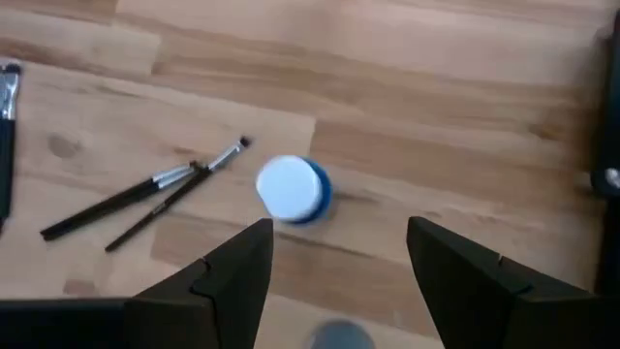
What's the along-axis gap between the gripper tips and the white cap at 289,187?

around 26 mm

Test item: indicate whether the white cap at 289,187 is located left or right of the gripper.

left

